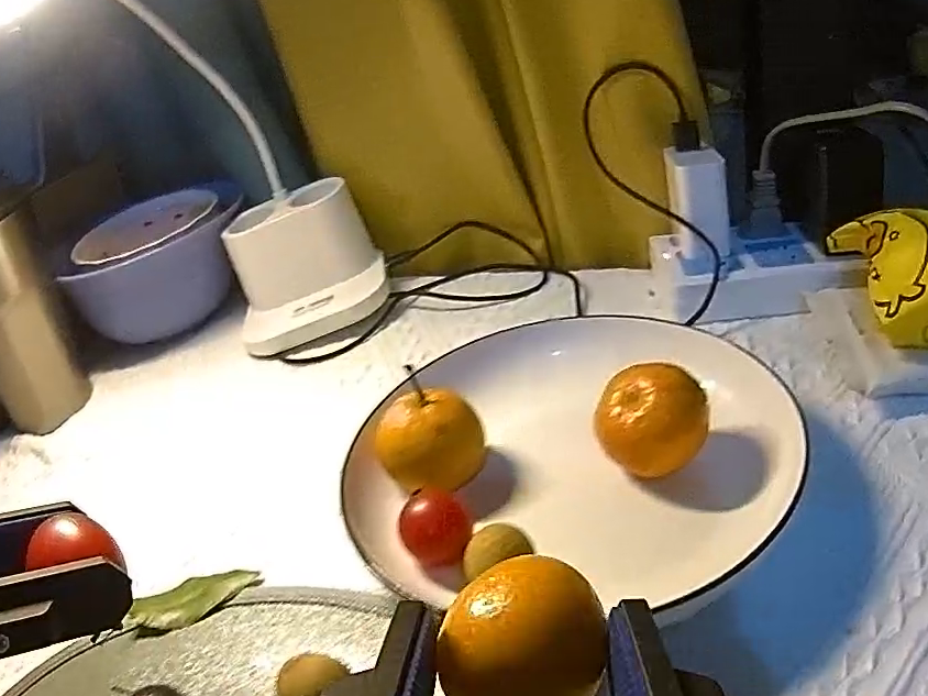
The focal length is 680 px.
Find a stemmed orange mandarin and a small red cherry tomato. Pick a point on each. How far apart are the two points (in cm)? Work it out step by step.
Stemmed orange mandarin: at (431, 440), depth ≈ 25.4 cm
Small red cherry tomato: at (433, 526), depth ≈ 23.3 cm
Offset across the image ≈ 3.0 cm
Depth offset = 25.4 − 23.3 = 2.1 cm
Total distance = √(offset across the image² + depth offset²) = √(3.0² + 2.1²) = 3.7 cm
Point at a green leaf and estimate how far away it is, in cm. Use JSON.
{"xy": [195, 599], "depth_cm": 25.1}
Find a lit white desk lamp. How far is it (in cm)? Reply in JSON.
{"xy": [299, 273], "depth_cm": 42.0}
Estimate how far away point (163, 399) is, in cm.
38.8
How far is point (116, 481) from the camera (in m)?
0.33
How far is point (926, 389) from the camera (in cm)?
26.9
